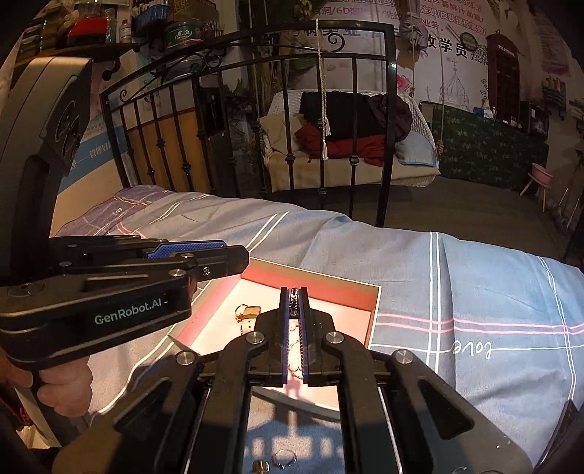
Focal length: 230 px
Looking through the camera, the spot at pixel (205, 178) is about 86.9 cm away.
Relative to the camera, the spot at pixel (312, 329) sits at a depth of 8.6 cm.
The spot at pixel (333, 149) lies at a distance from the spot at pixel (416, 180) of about 51.7 cm.
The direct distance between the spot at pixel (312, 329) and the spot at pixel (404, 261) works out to 28.6 cm.
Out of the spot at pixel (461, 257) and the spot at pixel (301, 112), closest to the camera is the spot at pixel (461, 257).
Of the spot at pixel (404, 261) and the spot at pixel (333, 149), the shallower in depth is the spot at pixel (404, 261).
